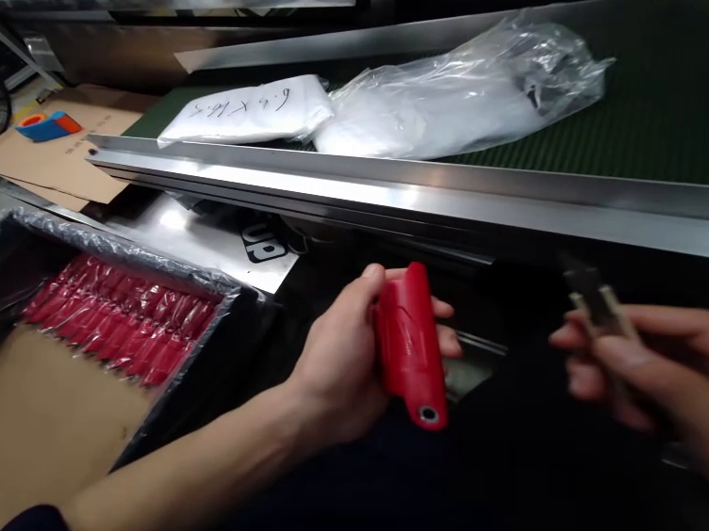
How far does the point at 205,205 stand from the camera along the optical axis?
614 mm

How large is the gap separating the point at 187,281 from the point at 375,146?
317mm

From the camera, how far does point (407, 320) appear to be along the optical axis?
213 mm

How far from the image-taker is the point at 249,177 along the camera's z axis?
343mm

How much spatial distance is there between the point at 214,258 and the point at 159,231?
17.5cm

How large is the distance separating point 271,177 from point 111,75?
0.84m

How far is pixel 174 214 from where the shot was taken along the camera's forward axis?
0.61 meters

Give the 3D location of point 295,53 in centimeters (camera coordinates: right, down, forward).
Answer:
(-9.9, -50.5, 47.6)

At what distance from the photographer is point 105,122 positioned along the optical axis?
0.63m

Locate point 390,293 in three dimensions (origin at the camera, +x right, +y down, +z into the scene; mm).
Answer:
(24, 25, 226)

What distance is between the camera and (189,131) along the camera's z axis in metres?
0.33

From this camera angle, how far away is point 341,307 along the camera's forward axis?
0.19 m

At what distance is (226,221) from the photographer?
605 mm

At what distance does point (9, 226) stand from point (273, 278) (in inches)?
18.94

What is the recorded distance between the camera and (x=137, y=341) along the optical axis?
0.48m

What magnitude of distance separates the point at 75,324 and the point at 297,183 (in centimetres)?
56.1

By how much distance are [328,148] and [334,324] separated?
0.876 feet

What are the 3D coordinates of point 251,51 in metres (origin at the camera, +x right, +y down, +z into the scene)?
(-0.185, -0.533, 0.479)
